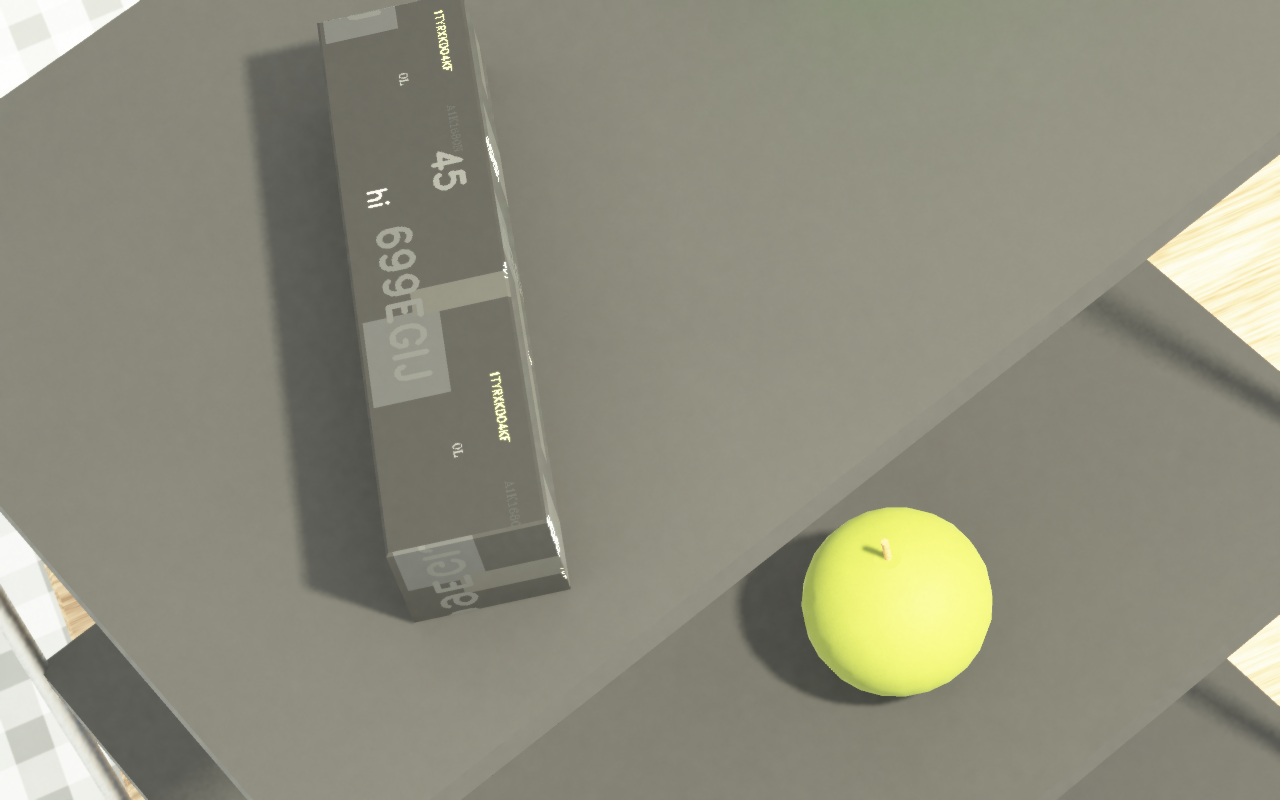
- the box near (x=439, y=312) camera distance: 99.7 cm.
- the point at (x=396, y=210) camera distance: 101.8 cm.
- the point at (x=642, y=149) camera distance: 106.2 cm.
